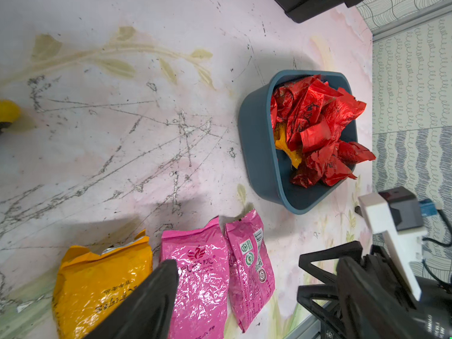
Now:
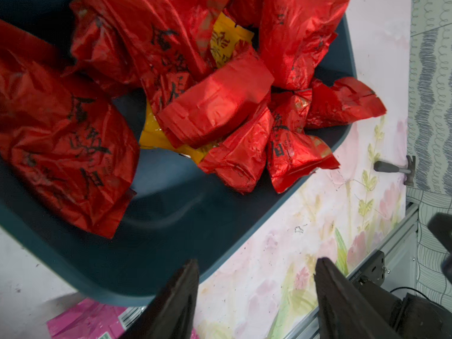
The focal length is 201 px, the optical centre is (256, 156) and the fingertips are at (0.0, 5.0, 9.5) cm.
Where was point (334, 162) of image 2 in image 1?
[353, 177]
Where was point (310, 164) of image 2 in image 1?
[342, 176]
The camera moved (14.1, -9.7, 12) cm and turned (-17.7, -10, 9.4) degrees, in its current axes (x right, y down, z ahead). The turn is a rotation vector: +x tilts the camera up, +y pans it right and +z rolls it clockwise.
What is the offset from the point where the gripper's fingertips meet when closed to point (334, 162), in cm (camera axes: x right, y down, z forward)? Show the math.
Same point in image 1: (353, 177)
Lens distortion: small
Corrected for the turn = (353, 177) rotated by (17.7, 10, -9.4) degrees = (402, 91)
Disparity in y = 91 - 162 = -71 px
Pixels from centre = 91 - 156 = -65 px
Depth = (focal length · move down - pixels from centre · move ahead) / disparity = (201 · (-9.7) - (-65) · 12) / (-71) = (-1949.7 - (-780)) / (-71) = -1169.7 / (-71) = 16.5 cm
Right of the camera = (x - centre x) · depth / focal length = (334 - 256) · 16.5 / 201 = 6.4 cm
Down from the camera = (y - centre y) · depth / focal length = (162 - 156) · 16.5 / 201 = 0.5 cm
From the fingertips = (right, down, depth) - fingertips = (6.4, 0.5, 16.5) - (0.0, 5.0, 9.5) = (6.4, -4.5, 7.0) cm
Would the fingertips close on that exact spot? no
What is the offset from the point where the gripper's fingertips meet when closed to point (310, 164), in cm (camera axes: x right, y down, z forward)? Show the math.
Same point in image 1: (342, 176)
Lens distortion: small
Corrected for the turn = (342, 176) rotated by (17.7, 10, -9.4) degrees = (388, 93)
Disparity in x = 388 - 310 = 78 px
Pixels from centre = 388 - 256 = 132 px
Depth = (focal length · move right - pixels from centre · move ahead) / disparity = (201 · 14.1 - 132 · 12) / 78 = (2834.1 - 1584) / 78 = 1250.1 / 78 = 16.0 cm
Right of the camera = (x - centre x) · depth / focal length = (310 - 256) · 16.0 / 201 = 4.3 cm
Down from the camera = (y - centre y) · depth / focal length = (164 - 156) · 16.0 / 201 = 0.6 cm
From the fingertips = (right, down, depth) - fingertips = (4.3, 0.6, 16.0) - (0.0, 5.0, 9.5) = (4.3, -4.4, 6.5) cm
Would the fingertips close on that exact spot? no
